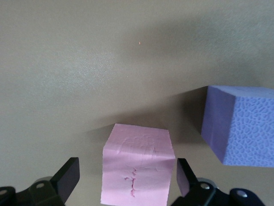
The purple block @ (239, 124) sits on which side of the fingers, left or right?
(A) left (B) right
B
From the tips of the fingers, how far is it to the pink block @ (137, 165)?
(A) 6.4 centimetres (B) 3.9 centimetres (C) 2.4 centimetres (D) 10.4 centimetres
C
